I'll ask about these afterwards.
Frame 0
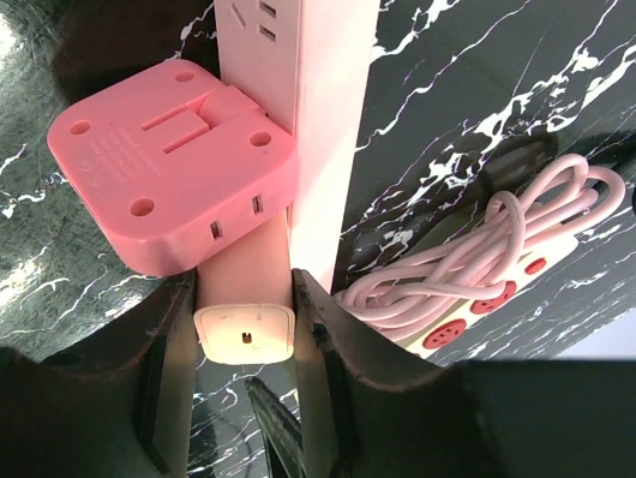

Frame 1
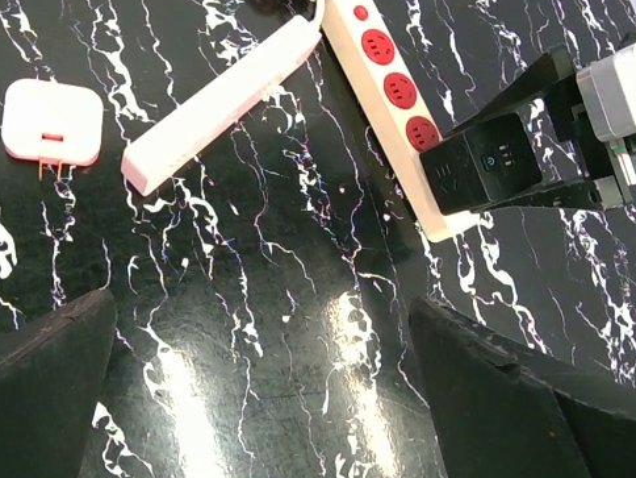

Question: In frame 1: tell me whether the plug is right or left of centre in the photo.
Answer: right

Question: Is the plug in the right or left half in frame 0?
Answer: left

